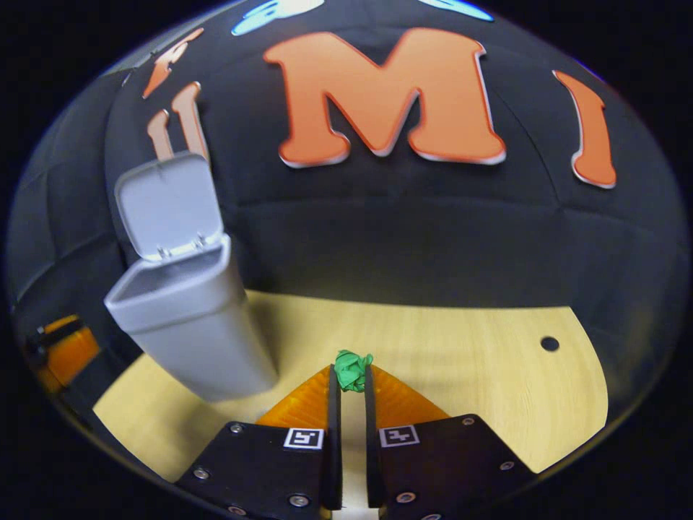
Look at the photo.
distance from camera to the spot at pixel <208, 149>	0.454 m
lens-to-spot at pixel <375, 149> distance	0.397 m
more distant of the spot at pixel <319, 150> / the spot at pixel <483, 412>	the spot at pixel <319, 150>
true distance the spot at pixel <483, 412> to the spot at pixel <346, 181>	0.557 m
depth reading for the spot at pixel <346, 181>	0.459 m
